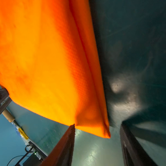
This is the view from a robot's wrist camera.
How far left/right must the TCP travel to sit in line with the shirt located at 42,57?
A: right by 4.5 centimeters B: left by 4.5 centimeters
B
How much farther forward along the approach axis is the shirt located at 42,57 than the fingertips, in cm?
1.9 centimeters.
In camera terms, does the TCP go up or down to point at the shirt located at 42,57?
A: down B: up
B
